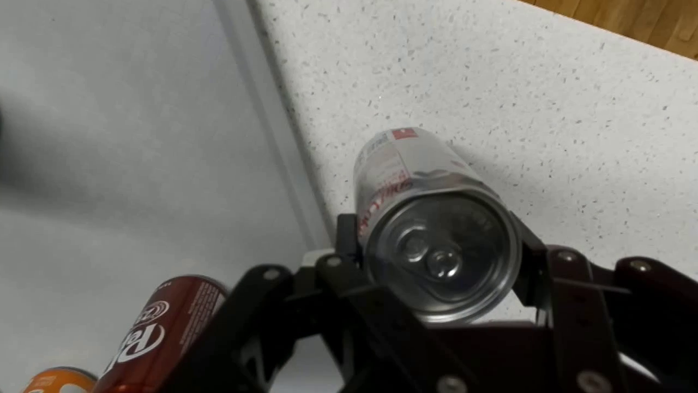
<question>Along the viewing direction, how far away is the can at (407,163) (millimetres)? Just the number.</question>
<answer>160</answer>
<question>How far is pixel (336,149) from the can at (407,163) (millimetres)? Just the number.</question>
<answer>104</answer>
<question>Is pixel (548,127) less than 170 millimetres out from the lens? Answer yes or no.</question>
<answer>no</answer>
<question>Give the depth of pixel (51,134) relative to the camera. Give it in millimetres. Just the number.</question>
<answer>239</answer>
